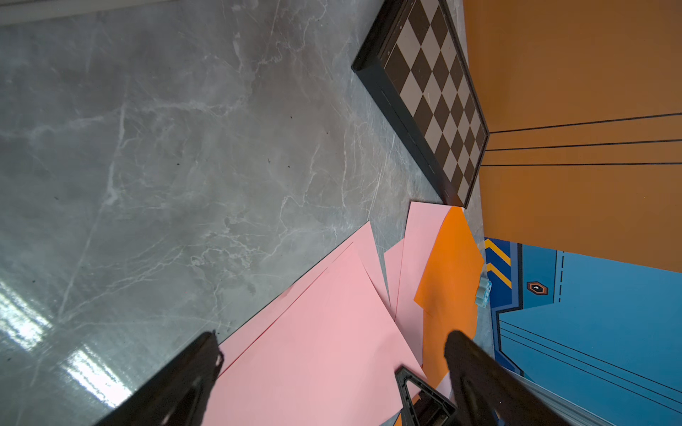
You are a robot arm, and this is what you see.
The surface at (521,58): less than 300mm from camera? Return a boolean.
false
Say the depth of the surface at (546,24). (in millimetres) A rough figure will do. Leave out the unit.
380
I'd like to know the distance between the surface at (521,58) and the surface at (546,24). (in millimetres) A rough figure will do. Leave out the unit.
50
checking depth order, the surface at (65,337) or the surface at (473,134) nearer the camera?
surface at (65,337)
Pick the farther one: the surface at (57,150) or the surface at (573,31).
surface at (573,31)
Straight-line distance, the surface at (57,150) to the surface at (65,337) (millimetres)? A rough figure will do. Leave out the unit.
107
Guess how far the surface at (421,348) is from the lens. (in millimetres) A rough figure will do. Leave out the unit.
460
